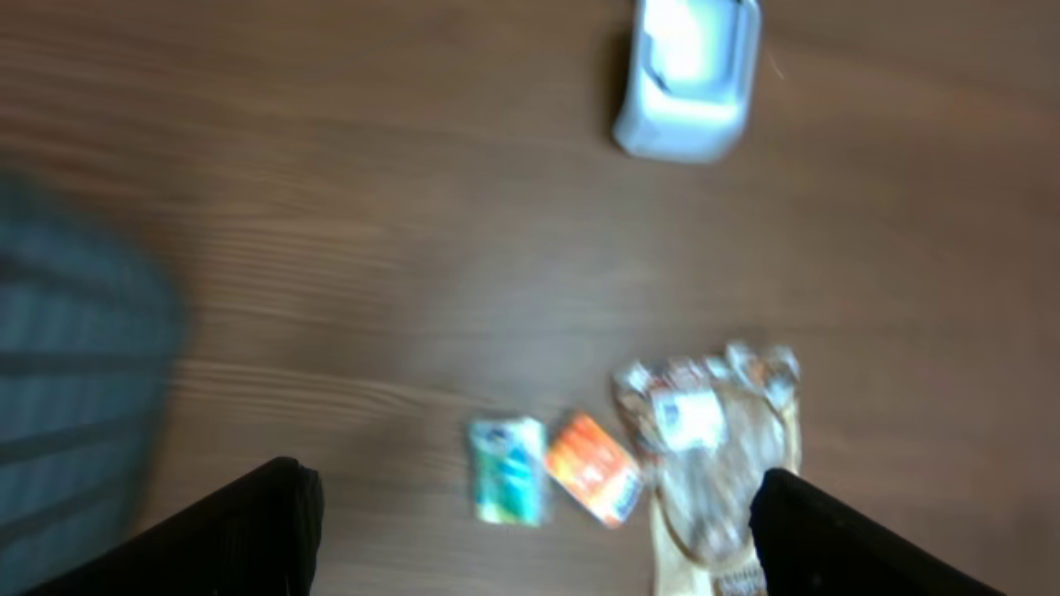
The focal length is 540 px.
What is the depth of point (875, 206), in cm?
50.9
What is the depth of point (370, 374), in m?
0.41
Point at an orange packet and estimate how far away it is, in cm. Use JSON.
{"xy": [590, 464], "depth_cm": 40.5}
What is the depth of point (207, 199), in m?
0.41
